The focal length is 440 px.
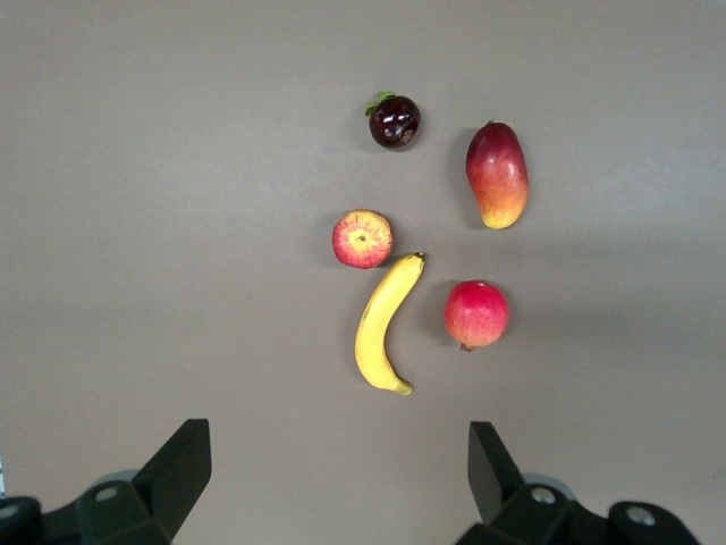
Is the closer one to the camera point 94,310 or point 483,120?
point 483,120

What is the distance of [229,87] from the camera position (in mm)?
564

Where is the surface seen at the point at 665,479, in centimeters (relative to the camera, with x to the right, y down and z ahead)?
(40.9, 27.7, 59.7)

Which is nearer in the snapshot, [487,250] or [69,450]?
[487,250]

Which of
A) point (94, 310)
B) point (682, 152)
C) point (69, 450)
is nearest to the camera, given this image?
point (682, 152)

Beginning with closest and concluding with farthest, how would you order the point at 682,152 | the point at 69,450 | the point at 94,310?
the point at 682,152 < the point at 94,310 < the point at 69,450

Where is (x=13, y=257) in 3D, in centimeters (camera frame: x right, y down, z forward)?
(-50.7, -2.9, 62.5)

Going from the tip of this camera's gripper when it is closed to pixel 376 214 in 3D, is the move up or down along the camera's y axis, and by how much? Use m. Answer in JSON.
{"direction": "up", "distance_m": 0.138}

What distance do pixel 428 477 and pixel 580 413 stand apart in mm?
228

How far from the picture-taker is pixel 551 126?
1.769ft

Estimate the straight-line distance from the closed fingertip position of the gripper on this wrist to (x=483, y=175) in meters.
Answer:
0.412

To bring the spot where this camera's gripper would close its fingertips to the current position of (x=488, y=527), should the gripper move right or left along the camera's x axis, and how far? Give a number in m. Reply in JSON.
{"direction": "right", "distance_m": 0.034}

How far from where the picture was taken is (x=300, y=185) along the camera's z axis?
0.577 meters

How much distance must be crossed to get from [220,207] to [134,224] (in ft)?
0.416

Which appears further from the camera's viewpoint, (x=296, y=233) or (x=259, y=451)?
(x=259, y=451)

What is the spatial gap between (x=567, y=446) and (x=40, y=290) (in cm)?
77.9

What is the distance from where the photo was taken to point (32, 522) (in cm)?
9.7

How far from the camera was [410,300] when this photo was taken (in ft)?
1.930

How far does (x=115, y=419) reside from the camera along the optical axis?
2.144 ft

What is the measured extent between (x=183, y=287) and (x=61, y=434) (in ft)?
1.023

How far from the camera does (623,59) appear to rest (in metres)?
0.521

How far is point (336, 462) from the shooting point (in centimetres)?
63.4

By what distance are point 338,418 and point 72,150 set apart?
52.0 centimetres

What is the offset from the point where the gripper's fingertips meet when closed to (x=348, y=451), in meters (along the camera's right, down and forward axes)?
(-0.015, 0.187, 0.466)

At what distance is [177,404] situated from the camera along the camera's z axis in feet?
2.104

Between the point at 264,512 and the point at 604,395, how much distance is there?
20.31 inches

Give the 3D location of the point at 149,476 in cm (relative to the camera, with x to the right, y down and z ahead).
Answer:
(-5.8, 5.3, 11.5)
